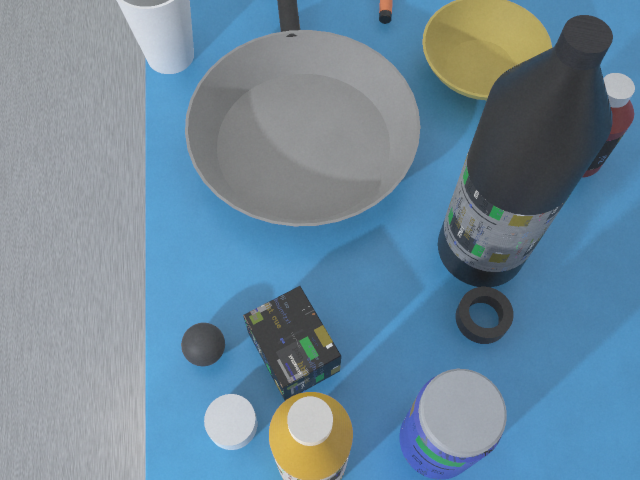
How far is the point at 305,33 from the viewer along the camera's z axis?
2.535 ft

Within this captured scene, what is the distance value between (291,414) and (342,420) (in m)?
0.053

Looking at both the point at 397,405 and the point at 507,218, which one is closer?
the point at 507,218

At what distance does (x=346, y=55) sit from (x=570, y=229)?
0.991 feet

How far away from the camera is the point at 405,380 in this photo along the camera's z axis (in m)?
0.654

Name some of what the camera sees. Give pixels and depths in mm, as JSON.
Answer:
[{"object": "jar", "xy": [452, 424], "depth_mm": 509}, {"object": "ball", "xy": [203, 344], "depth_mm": 628}]

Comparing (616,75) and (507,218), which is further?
(616,75)

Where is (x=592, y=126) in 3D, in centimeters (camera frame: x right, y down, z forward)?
(18.2, -7.6, 47.2)

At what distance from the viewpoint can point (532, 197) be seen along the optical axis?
528 mm

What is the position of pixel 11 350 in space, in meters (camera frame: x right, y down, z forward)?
(-0.633, 0.227, 1.452)

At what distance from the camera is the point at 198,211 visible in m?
0.728

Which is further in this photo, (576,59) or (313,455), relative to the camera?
(313,455)

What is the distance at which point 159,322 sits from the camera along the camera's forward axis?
0.677 m

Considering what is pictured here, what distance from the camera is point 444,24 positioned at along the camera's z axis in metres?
0.803

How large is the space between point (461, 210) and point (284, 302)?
17.5 cm

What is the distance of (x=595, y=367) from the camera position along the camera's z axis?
660mm

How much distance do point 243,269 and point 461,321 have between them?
217mm

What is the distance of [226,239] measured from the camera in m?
0.715
